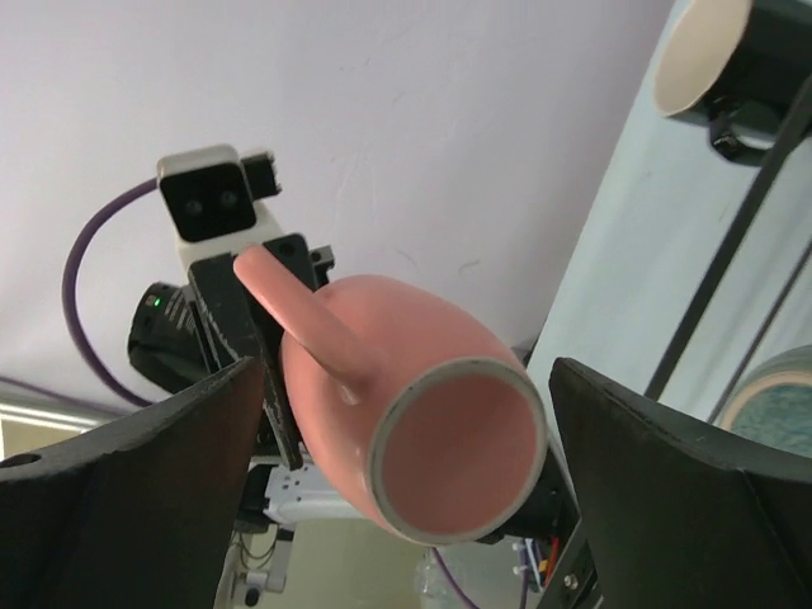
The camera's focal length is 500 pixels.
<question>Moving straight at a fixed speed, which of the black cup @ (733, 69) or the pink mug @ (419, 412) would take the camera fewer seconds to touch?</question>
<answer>the pink mug</answer>
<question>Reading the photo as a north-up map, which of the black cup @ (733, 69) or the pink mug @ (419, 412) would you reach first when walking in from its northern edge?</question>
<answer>the black cup</answer>
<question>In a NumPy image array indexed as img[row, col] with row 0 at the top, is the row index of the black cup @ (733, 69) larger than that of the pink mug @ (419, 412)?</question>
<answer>no</answer>
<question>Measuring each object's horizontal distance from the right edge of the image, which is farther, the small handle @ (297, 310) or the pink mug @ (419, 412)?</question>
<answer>the small handle</answer>
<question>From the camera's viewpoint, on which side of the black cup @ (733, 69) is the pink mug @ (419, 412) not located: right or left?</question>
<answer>right</answer>
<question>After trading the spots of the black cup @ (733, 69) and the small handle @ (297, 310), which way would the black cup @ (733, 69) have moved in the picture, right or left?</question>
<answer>left</answer>
